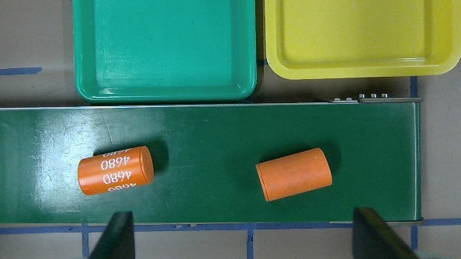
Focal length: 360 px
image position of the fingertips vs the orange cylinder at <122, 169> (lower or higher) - lower
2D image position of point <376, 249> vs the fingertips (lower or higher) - lower
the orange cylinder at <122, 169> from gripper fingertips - 0.305 m
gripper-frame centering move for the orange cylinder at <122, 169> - left by 0.124 m and down by 0.072 m
